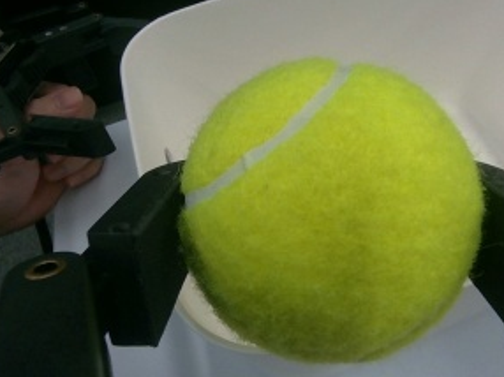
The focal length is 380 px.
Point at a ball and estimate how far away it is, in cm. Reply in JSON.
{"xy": [332, 215], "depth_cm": 6.9}
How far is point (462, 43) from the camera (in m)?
0.290
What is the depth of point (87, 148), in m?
0.214
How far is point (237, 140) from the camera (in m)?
0.075
